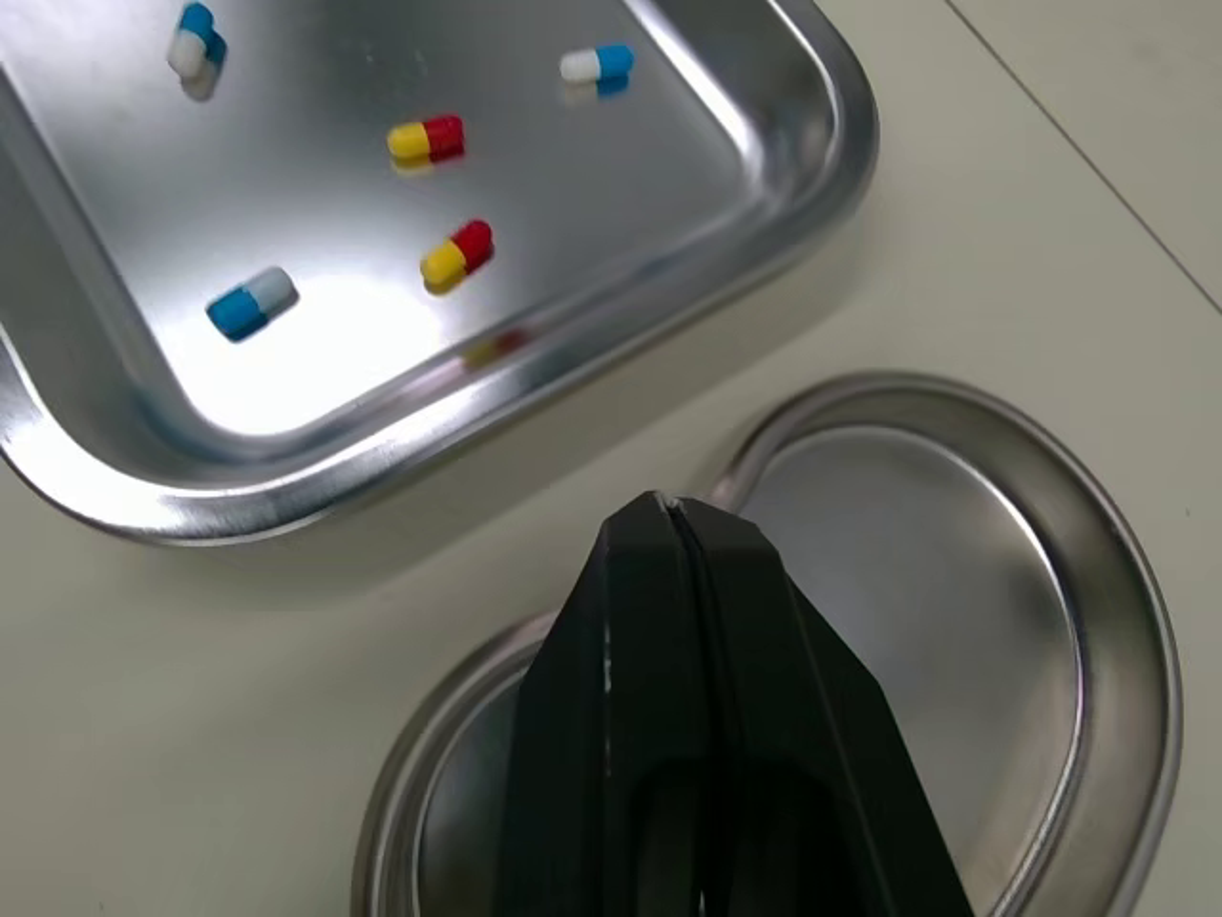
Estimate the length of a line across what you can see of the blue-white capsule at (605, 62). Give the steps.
True size ≈ 2.1 cm
Opposite edges: (560, 69), (633, 59)
Apparent size = sqrt((633 - 560)^2 + (69 - 59)^2) = 74 px
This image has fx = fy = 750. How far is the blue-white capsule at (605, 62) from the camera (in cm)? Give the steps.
Depth = focal length * true size / apparent size = 750 * 2.1 / 74 = 21.3 cm
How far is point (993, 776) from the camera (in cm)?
16.5
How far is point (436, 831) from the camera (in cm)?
14.2
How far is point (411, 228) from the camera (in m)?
0.182
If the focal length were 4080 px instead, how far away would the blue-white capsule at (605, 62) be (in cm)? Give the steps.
Depth = focal length * true size / apparent size = 4080 * 2.1 / 74 = 115.8 cm
